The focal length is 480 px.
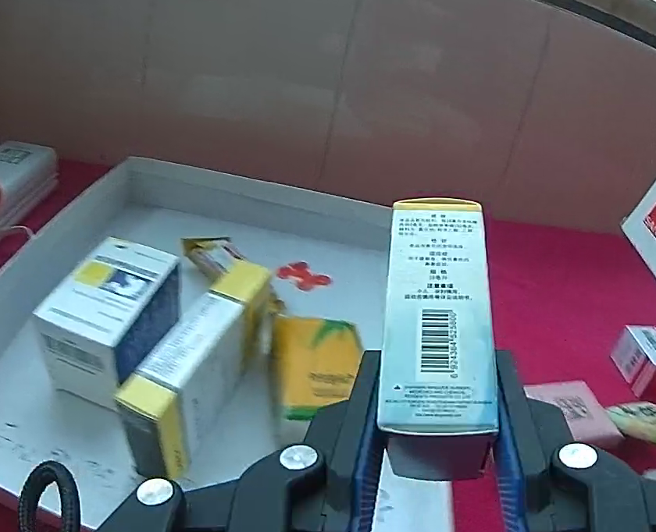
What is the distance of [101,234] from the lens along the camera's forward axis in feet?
1.152

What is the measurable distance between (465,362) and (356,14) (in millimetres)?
388

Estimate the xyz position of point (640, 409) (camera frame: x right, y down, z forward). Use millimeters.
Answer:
(186, 93, 239)

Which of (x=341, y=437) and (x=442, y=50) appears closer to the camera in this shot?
(x=341, y=437)

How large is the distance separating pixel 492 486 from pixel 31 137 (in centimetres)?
51.9

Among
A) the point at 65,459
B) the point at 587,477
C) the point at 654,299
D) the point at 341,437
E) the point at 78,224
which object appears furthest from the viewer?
the point at 654,299

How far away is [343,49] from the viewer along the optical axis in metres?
0.412

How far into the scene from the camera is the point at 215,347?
0.205 meters

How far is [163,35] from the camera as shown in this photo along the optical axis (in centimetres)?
39.5

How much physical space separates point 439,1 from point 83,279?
1.228 ft

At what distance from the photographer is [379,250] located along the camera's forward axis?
40.3cm

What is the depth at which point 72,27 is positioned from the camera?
38.0cm

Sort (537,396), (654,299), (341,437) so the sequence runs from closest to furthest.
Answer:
1. (341,437)
2. (537,396)
3. (654,299)

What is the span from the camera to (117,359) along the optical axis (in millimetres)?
201

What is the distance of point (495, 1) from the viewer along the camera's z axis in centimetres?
38.8

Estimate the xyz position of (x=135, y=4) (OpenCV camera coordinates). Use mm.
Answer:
(-193, -234, 376)

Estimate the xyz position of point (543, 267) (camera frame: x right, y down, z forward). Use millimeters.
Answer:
(207, 3, 433)

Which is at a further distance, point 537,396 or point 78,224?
point 78,224

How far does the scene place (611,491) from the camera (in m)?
0.060

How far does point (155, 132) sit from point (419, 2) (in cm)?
28.2

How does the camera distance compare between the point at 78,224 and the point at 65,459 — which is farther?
the point at 78,224

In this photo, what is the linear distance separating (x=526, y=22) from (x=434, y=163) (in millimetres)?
175

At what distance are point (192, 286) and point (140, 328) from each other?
0.334 ft
